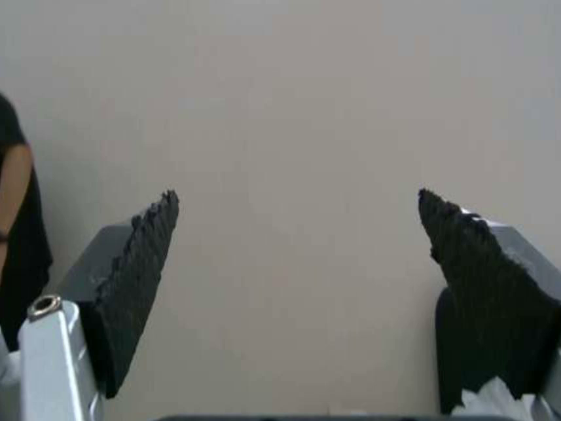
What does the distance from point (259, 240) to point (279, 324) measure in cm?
26.4

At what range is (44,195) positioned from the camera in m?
1.450

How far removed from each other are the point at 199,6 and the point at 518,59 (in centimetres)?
129.6

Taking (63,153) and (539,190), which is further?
(63,153)

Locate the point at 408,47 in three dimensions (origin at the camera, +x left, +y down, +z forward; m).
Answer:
(-0.508, -0.488, 1.273)

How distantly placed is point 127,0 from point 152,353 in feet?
3.876

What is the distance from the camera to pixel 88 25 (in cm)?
144.6

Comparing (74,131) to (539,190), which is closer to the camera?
(539,190)

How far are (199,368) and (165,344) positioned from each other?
16.3cm

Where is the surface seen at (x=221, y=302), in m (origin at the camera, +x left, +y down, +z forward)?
(0.242, 0.281, 1.293)

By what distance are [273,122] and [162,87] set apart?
52.2cm

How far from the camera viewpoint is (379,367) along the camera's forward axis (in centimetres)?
120.5

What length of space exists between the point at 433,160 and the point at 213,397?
3.641 feet

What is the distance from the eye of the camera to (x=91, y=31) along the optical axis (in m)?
1.445

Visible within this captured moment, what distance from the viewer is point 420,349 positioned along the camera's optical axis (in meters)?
1.201

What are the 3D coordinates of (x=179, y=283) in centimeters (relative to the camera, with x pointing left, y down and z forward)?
(42.7, 22.9, 132.3)

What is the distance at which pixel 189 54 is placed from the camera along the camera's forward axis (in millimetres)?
1383

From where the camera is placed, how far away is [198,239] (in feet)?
4.390

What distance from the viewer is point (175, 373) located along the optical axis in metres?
1.267

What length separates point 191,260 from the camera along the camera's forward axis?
4.365ft
